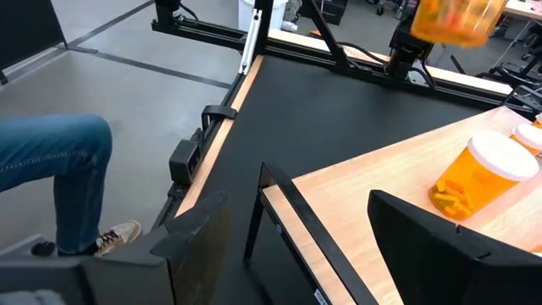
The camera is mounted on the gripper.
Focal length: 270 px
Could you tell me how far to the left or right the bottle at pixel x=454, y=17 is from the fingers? Right: 3.2 in.
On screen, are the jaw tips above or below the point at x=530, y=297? Above.
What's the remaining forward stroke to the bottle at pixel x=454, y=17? 2.3 in.
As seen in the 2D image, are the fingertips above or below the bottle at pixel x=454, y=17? Below.
